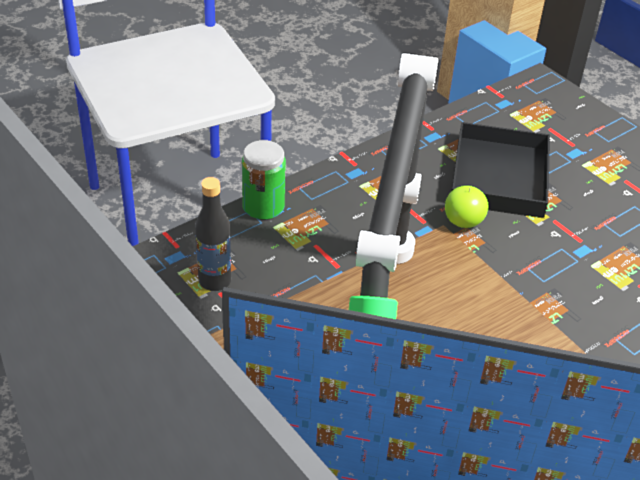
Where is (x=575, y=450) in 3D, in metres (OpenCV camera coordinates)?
(0.320, 0.264, 1.268)

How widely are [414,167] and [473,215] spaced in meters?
0.22

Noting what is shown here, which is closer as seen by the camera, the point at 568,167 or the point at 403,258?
the point at 403,258

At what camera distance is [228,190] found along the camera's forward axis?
299.0cm

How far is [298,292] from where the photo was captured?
6.033 feet

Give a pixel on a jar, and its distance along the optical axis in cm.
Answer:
[263, 179], 190.0 cm

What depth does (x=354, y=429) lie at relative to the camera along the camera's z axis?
4.383 ft

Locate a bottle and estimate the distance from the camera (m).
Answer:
[213, 239], 1.744 m

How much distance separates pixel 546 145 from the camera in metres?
2.15

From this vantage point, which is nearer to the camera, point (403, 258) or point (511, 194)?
point (403, 258)

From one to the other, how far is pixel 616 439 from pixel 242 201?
962 mm

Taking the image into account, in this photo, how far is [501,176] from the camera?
2.10 m

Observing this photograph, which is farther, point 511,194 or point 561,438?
point 511,194

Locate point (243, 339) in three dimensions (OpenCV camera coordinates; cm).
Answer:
(-9.5, 12.4, 125.9)

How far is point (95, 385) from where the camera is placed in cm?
136.6

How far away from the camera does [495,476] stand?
1340mm

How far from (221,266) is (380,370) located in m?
0.61

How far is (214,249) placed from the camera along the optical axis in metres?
1.76

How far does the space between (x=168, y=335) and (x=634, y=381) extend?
53.7cm
